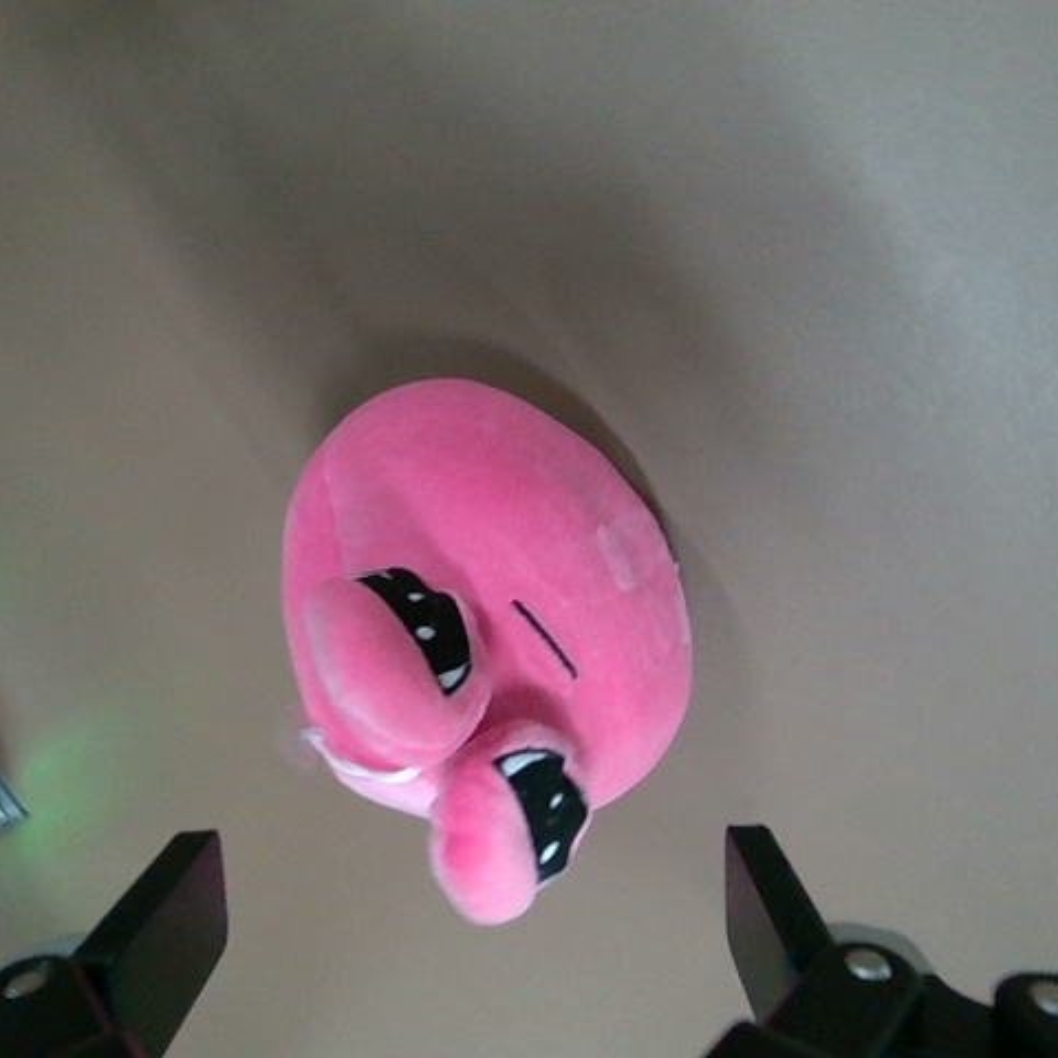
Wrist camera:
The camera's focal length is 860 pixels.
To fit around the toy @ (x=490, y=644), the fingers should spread 0.17 m.
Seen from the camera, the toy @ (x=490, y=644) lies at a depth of 0.27 m.
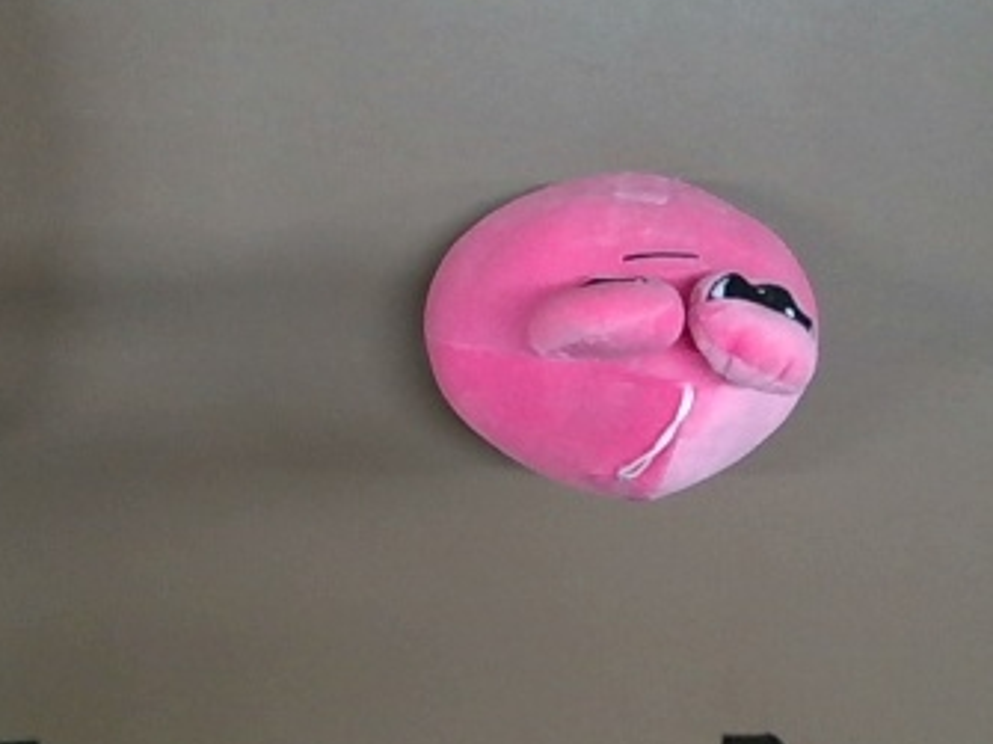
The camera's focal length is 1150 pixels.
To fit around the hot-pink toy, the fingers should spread 0.17 m.
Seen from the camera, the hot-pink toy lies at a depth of 0.44 m.
